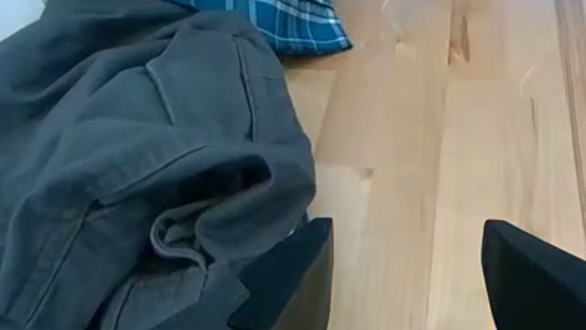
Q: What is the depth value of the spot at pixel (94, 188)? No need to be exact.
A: The spot at pixel (94, 188) sits about 21 centimetres away.
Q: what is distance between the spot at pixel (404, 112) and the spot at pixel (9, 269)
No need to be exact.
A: About 28 centimetres, straight-line.
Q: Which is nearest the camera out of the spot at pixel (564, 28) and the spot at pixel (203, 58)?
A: The spot at pixel (203, 58), I think.
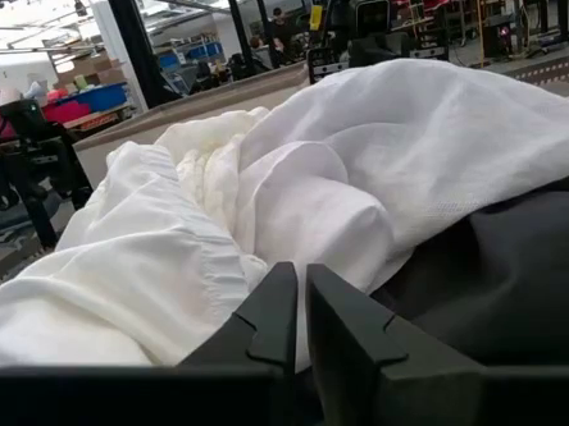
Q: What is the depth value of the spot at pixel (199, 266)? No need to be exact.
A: The spot at pixel (199, 266) sits about 15 centimetres away.
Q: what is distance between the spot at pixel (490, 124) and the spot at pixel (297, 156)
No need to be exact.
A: About 9 centimetres, straight-line.
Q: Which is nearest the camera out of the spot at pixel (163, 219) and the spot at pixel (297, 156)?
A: The spot at pixel (163, 219), I think.
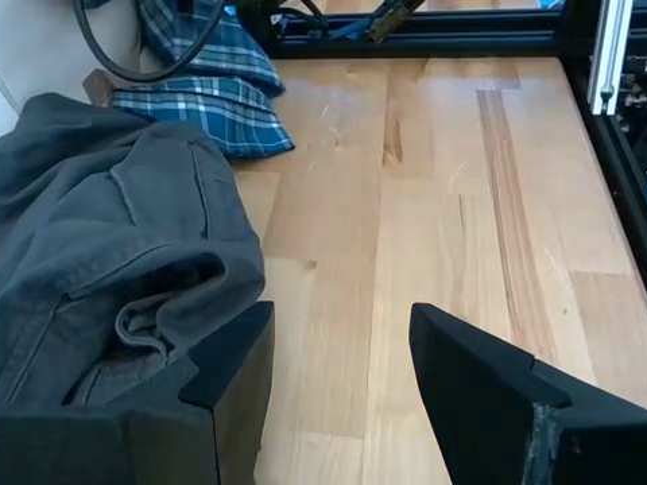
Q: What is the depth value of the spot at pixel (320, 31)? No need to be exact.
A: The spot at pixel (320, 31) sits about 56 centimetres away.
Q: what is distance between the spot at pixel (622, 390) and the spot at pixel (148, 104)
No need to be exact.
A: About 40 centimetres, straight-line.
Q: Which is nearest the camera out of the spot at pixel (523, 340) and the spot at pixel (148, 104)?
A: The spot at pixel (523, 340), I think.
